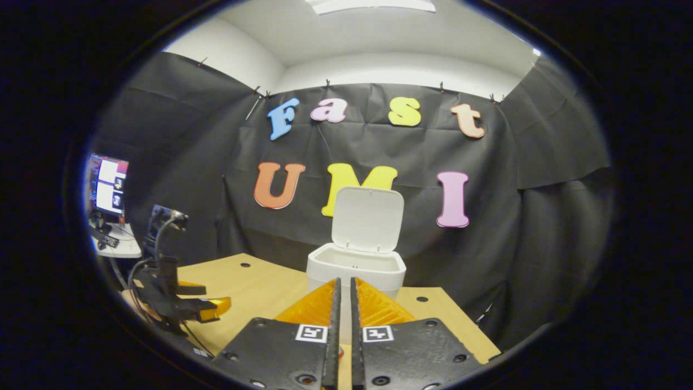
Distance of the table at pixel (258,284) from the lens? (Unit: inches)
23.0 inches
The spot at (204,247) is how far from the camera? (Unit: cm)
76.6 centimetres
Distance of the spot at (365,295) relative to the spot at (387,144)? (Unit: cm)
88.4 centimetres
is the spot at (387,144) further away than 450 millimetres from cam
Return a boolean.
true
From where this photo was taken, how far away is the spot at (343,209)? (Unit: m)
0.492 metres
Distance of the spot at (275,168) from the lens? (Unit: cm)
96.1 centimetres
